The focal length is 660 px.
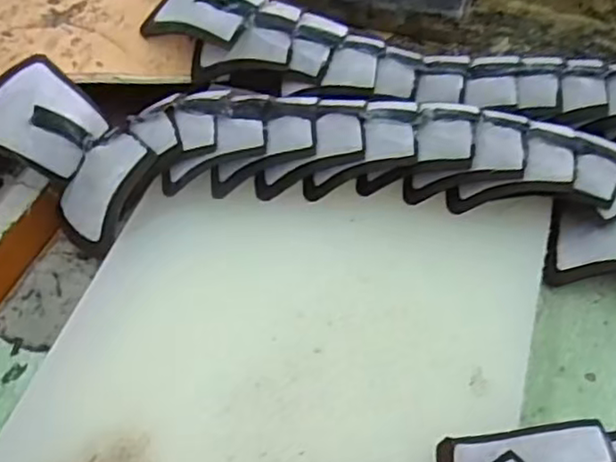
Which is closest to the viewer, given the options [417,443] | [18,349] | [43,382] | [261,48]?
[417,443]

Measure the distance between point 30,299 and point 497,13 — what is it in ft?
1.43

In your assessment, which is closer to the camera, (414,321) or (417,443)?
(417,443)

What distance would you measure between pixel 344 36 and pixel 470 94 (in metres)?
0.10

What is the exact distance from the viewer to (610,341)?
0.37m

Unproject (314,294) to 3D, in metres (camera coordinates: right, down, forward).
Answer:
(0.004, 0.037, 0.378)

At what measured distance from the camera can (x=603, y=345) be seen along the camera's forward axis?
0.37 m

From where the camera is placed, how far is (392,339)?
1.174 ft

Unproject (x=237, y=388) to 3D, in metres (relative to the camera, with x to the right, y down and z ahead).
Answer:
(-0.037, 0.083, 0.345)

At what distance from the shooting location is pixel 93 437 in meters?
0.33

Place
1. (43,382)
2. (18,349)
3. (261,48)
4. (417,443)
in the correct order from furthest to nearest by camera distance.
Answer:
1. (261,48)
2. (18,349)
3. (43,382)
4. (417,443)

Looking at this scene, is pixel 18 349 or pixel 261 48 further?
pixel 261 48

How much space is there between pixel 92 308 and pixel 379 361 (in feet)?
0.54

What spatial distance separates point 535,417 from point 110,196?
0.28 metres

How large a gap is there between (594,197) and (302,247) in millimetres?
174

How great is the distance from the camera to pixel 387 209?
410mm

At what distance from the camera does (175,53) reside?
48.0cm

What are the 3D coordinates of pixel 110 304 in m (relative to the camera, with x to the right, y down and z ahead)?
(-0.112, 0.042, 0.374)

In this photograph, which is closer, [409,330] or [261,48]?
[409,330]

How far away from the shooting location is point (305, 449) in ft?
1.07

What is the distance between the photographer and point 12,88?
0.43m

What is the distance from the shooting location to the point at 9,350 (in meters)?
0.39

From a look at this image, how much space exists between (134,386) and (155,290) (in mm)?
57
